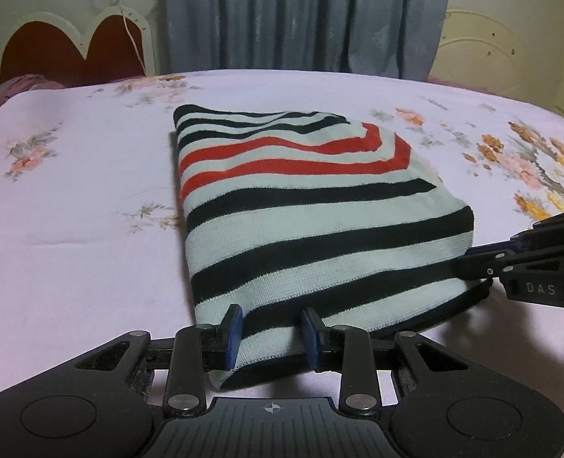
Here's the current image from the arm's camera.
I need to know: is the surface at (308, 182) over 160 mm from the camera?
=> yes
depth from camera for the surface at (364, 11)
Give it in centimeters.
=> Its depth is about 111.5 cm.
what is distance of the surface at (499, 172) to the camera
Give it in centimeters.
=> About 30.4 cm from the camera.
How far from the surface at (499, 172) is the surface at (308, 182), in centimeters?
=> They're about 26.6 cm apart.
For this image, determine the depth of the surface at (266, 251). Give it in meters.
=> Depth: 0.170 m.
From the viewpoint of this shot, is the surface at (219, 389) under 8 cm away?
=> no
